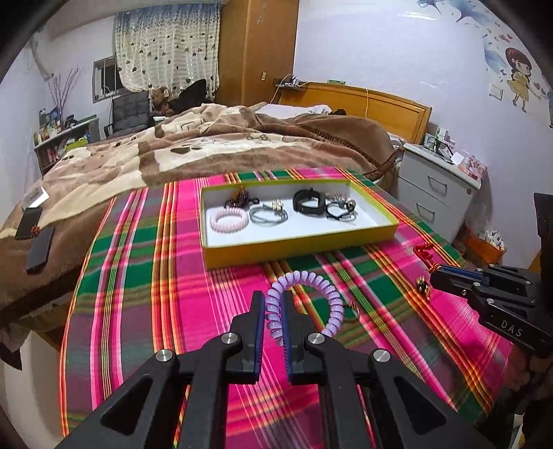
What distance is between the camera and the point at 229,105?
74.99 inches

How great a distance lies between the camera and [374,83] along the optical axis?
42.54 inches

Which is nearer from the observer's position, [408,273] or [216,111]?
[408,273]

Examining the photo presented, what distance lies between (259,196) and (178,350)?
27.0 cm

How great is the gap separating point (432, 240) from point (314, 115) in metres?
1.014

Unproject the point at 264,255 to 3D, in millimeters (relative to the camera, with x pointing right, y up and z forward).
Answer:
(-10, -16, 240)

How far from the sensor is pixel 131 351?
0.466ft

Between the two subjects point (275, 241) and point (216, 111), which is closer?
point (275, 241)

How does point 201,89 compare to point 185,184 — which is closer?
point 185,184

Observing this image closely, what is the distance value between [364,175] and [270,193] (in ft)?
1.880

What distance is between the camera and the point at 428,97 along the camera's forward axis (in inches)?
32.41

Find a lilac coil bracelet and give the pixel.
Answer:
(328, 297)

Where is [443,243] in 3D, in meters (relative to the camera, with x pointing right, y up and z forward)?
(0.324, -0.004, 0.312)

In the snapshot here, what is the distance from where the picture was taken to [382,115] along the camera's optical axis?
108.9cm

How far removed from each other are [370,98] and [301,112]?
0.539 metres

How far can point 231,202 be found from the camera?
0.336m

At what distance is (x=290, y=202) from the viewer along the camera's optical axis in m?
0.358

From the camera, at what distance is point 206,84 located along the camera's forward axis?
1.914 meters
